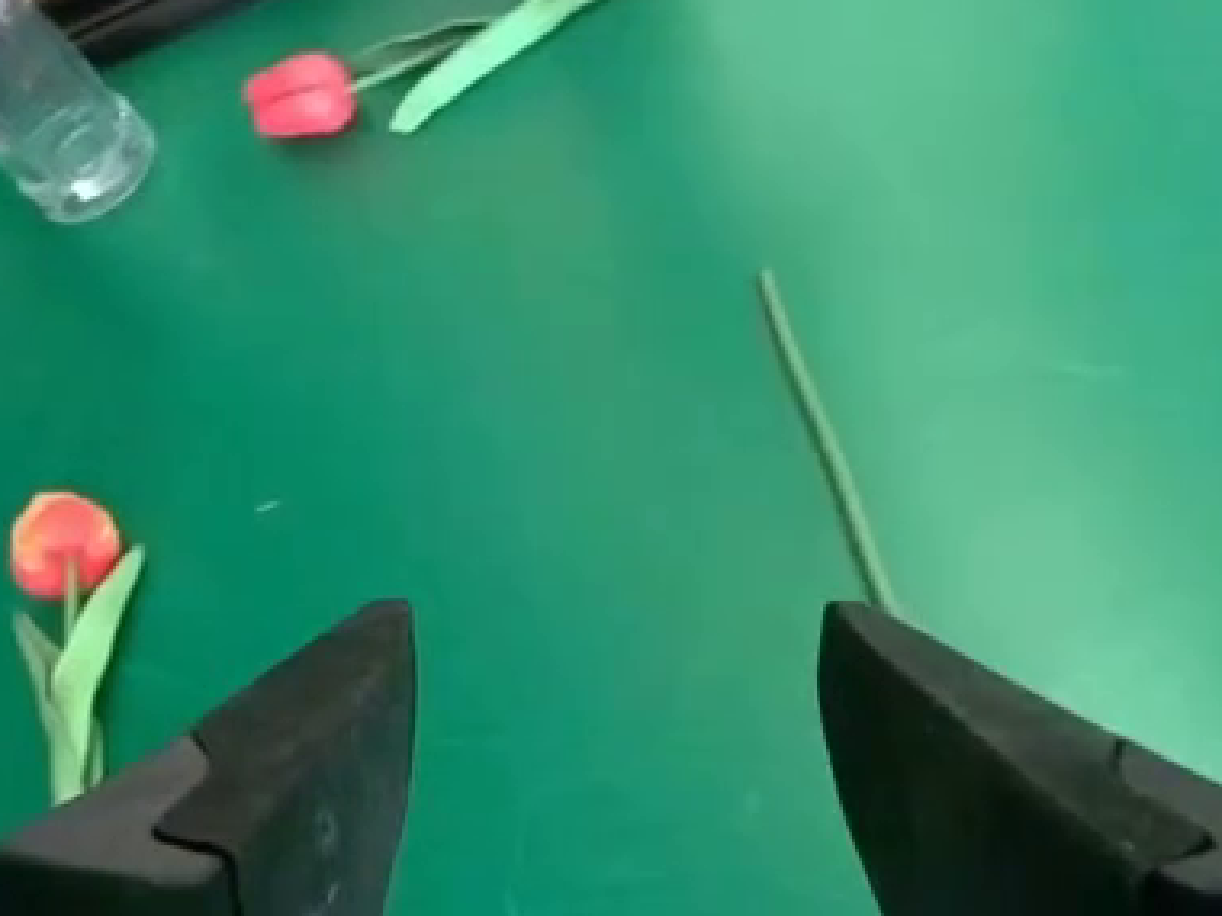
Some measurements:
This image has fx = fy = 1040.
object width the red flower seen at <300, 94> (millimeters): 44
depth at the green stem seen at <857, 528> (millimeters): 294
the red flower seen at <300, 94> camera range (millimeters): 431
